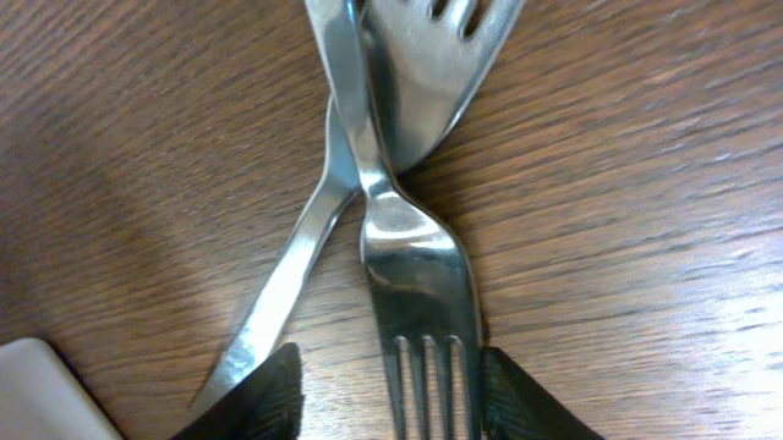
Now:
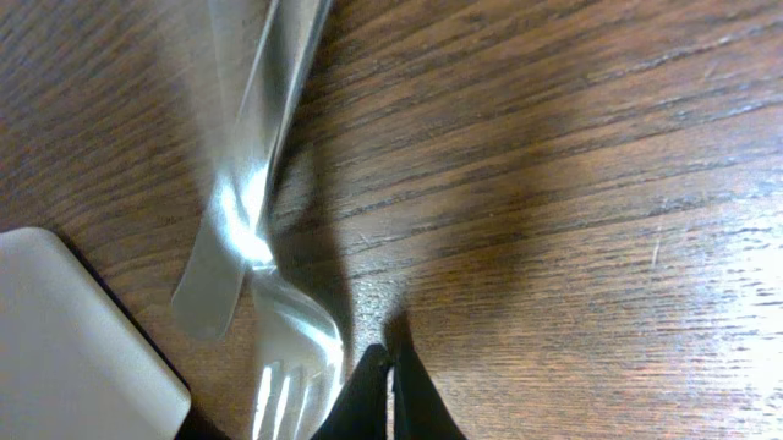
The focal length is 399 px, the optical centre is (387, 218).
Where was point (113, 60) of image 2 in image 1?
[109, 233]
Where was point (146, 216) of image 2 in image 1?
[123, 332]
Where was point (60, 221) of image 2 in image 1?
[52, 331]
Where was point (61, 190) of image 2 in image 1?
[57, 309]
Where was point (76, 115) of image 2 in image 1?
[77, 262]
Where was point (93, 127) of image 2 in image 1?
[89, 271]
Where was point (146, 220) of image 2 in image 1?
[123, 334]
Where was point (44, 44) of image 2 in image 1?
[61, 219]
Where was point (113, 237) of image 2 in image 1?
[95, 345]
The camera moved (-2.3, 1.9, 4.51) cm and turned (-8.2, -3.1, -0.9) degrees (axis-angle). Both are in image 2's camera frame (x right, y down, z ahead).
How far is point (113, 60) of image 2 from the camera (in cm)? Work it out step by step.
Match in image 1: (109, 233)
Lens distortion: small
Without the rotation = (109, 233) rotated by (8.2, 3.1, 0.9) degrees = (139, 172)
Parallax in y = 172 - 60 = 112 px
Pixels from centre = 172 - 218 = -46 px
Depth = (focal length * move down - pixels from centre * move ahead) / parallax = (399 * 1.9 - (-46) * 4.51) / 112 = (758.1 - (-207.46)) / 112 = 965.56 / 112 = 8.6 cm
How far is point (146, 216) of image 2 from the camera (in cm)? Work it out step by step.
Match in image 1: (123, 332)
Lens distortion: small
Without the rotation = (123, 332) rotated by (8.2, 3.1, 0.9) degrees = (159, 266)
Parallax in y = 266 - 216 = 50 px
Pixels from centre = 266 - 218 = 48 px
Depth = (focal length * move down - pixels from centre * move ahead) / parallax = (399 * 1.9 - 48 * 4.51) / 50 = (758.1 - 216.48) / 50 = 541.62 / 50 = 10.8 cm
